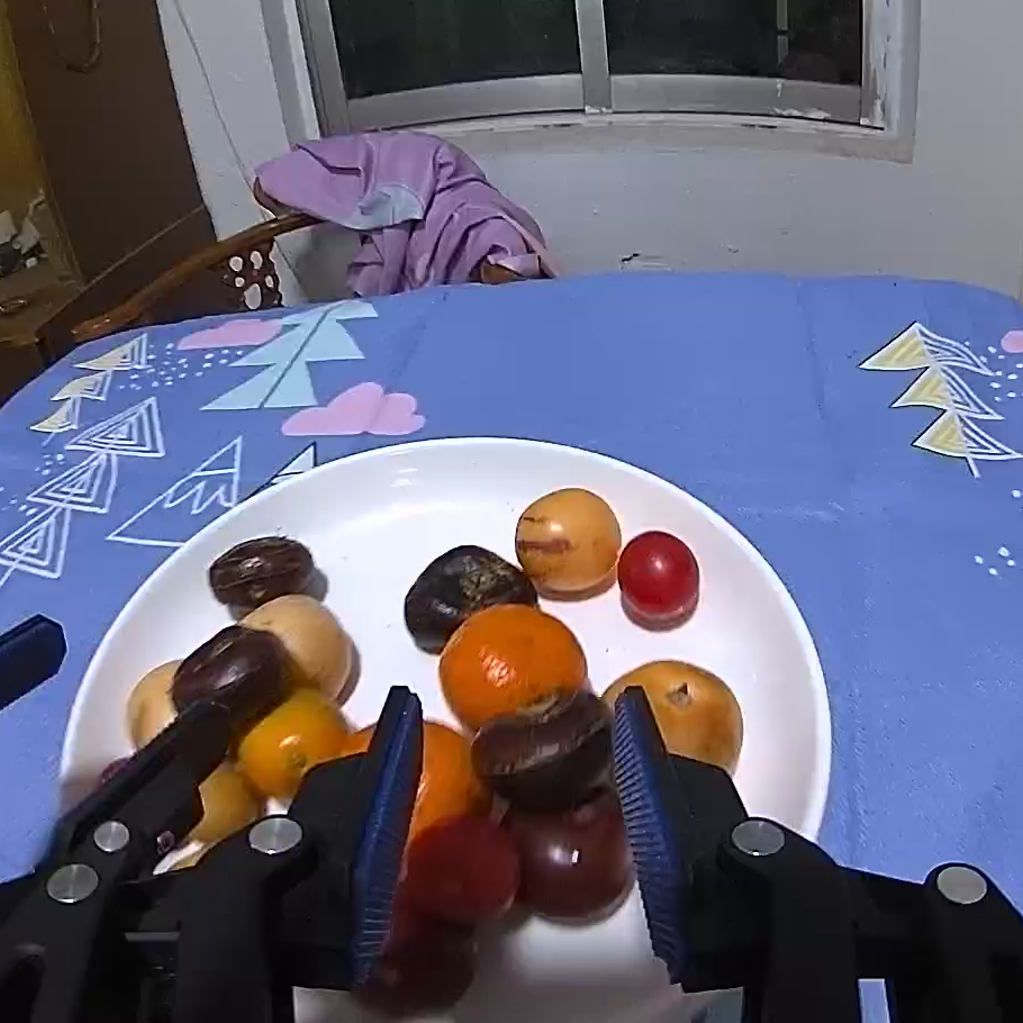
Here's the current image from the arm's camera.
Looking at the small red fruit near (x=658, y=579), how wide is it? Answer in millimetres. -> Approx. 30 mm.
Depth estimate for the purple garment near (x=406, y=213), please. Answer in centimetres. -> Approx. 91 cm.
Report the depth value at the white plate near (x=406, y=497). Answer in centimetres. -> Approx. 30 cm.
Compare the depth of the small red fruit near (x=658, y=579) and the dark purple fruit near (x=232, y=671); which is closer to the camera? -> The dark purple fruit.
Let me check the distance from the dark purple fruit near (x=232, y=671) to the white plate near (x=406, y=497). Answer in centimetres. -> Approx. 13 cm.
